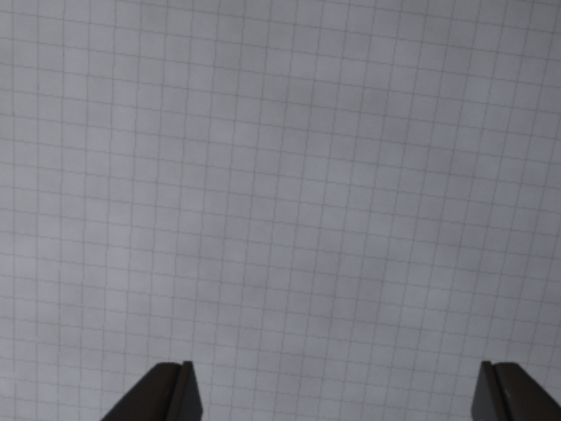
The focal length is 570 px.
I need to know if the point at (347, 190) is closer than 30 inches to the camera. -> Yes
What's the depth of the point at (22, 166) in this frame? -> Around 14.3 inches
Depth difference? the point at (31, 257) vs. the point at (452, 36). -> Around 2.3 inches
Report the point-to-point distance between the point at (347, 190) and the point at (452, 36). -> Around 4.2 inches
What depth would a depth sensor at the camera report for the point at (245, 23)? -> Around 13.0 inches
